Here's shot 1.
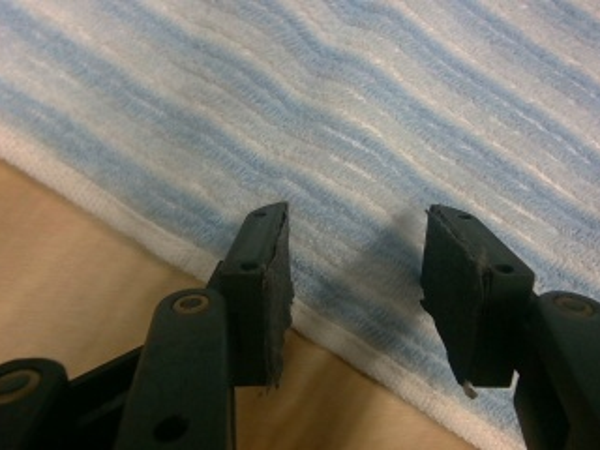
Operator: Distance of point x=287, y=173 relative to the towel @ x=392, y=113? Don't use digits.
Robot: Four centimetres
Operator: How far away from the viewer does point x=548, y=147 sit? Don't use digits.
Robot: Thirteen centimetres
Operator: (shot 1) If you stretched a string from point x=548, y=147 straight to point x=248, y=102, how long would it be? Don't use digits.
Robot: Ten centimetres
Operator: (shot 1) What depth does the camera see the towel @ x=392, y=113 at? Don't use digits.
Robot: Thirteen centimetres
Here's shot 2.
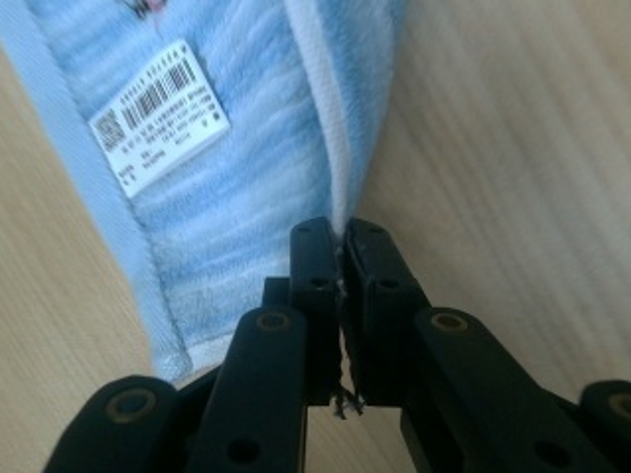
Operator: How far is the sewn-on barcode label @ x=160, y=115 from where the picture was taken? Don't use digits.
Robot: Thirteen centimetres
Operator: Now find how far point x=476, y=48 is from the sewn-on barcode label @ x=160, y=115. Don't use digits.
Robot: Nine centimetres
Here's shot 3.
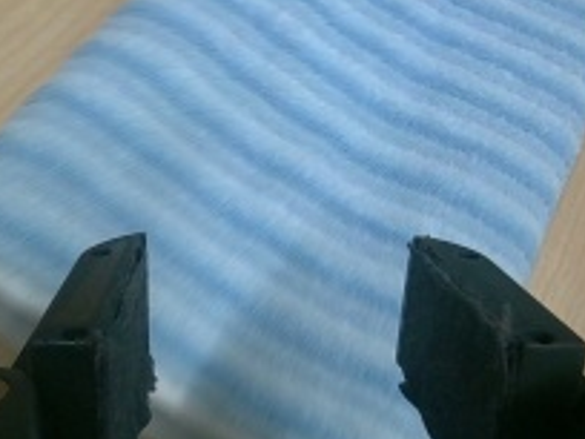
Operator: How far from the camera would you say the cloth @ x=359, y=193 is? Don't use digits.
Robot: Eighteen centimetres
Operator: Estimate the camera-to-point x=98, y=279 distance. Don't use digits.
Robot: Eight centimetres
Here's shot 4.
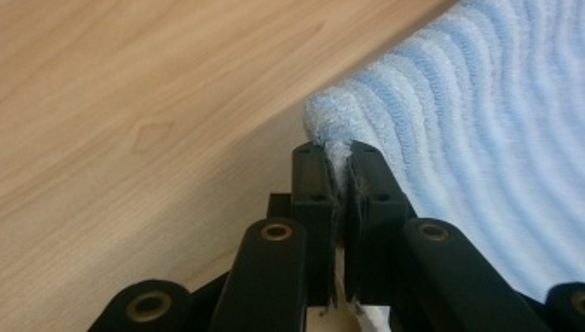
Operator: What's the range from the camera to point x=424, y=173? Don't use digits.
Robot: Seventeen centimetres
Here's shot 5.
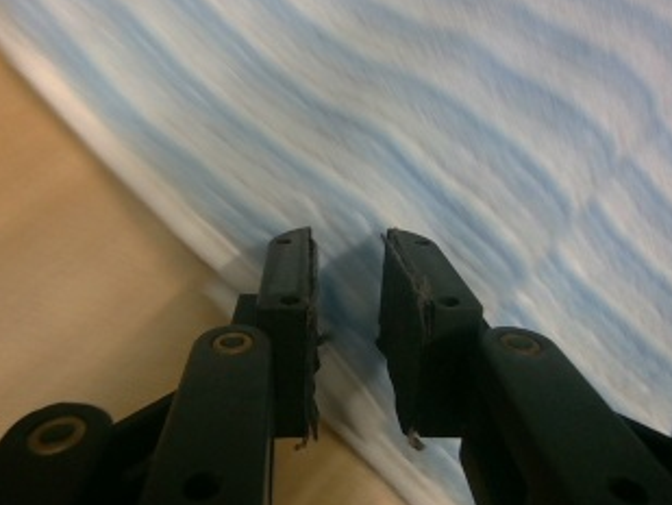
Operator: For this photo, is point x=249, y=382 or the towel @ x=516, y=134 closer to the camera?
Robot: Point x=249, y=382
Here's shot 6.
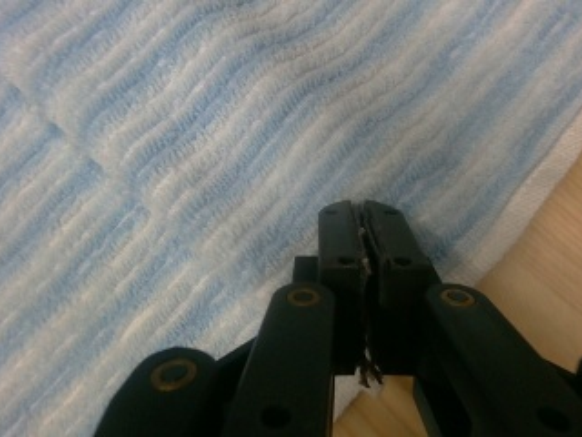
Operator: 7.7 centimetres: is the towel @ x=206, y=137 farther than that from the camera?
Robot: Yes
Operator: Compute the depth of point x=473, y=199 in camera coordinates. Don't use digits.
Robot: Eleven centimetres
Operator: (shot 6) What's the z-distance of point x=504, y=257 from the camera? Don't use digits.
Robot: Eleven centimetres
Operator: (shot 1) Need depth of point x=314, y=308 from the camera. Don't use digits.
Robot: Twelve centimetres
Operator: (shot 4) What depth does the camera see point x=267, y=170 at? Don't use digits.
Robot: Seventeen centimetres
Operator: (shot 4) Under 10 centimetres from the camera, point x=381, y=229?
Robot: Yes
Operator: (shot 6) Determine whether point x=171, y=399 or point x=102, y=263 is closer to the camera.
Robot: Point x=171, y=399
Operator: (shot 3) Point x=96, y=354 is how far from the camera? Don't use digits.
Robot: Seven centimetres
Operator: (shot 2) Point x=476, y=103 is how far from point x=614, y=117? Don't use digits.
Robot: Four centimetres
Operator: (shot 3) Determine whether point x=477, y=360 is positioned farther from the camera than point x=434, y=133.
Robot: No
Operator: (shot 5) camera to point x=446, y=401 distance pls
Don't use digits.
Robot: Eight centimetres
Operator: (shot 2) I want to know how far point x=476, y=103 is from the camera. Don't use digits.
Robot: Twelve centimetres
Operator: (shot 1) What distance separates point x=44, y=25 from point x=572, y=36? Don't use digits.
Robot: Seventeen centimetres
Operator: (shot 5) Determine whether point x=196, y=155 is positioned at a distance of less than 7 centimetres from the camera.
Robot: No
